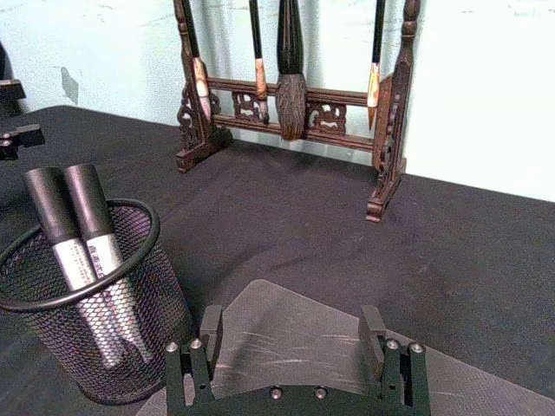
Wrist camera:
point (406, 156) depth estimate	0.383 metres
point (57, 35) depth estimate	0.639 metres
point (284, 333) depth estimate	0.237 metres
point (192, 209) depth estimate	0.372 metres
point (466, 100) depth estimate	0.321 metres
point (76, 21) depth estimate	0.586 metres
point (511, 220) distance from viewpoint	0.310 metres
